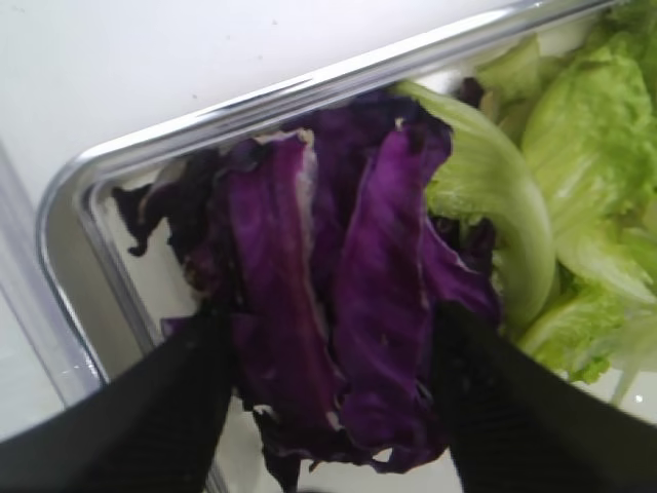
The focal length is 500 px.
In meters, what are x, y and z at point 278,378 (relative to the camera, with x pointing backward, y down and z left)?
(-0.157, 0.048, 0.016)

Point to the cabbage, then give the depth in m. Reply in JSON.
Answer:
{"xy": [338, 307], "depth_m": 0.147}

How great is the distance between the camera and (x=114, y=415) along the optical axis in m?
0.072

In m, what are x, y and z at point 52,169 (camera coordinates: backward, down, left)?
(-0.163, -0.017, 0.089)

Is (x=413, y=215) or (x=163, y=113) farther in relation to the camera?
(x=163, y=113)

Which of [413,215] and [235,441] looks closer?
[413,215]

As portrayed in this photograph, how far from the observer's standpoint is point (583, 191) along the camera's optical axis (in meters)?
0.145

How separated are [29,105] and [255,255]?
0.287 feet

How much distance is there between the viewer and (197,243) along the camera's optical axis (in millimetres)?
147

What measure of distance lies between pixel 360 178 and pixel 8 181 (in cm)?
11.3

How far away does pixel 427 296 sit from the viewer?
0.150 metres

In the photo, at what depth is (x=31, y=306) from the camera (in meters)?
0.172

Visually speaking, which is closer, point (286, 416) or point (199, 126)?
point (199, 126)

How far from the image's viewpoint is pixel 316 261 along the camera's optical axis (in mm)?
145

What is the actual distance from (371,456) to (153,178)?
11.3cm

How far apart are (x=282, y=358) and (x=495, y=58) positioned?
0.115 m

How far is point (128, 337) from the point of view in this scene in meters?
0.173

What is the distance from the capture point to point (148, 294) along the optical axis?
0.174 meters
